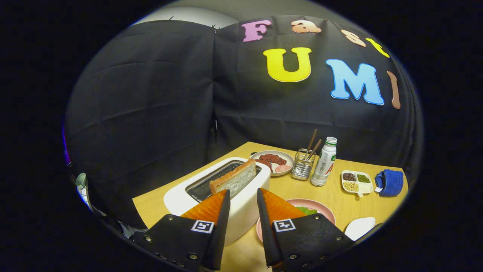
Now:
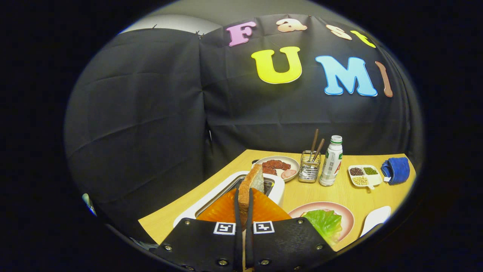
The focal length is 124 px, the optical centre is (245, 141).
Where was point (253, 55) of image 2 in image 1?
[264, 52]
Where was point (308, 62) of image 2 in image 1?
[318, 64]
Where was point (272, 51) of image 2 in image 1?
[284, 50]
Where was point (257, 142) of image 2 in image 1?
[260, 136]
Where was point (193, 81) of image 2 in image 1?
[205, 72]
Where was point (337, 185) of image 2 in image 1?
[327, 186]
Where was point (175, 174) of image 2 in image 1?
[176, 159]
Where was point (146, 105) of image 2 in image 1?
[158, 91]
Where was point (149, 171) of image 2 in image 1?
[152, 153]
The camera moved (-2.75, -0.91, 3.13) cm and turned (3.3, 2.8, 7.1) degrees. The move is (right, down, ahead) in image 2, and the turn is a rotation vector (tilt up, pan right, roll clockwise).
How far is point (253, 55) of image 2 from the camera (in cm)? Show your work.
In image 1: (264, 52)
Lens distortion: too large to triangulate
Estimated depth ≈ 64.6 cm
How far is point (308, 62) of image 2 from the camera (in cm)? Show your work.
In image 1: (318, 64)
Lens distortion: too large to triangulate
Estimated depth ≈ 51.5 cm
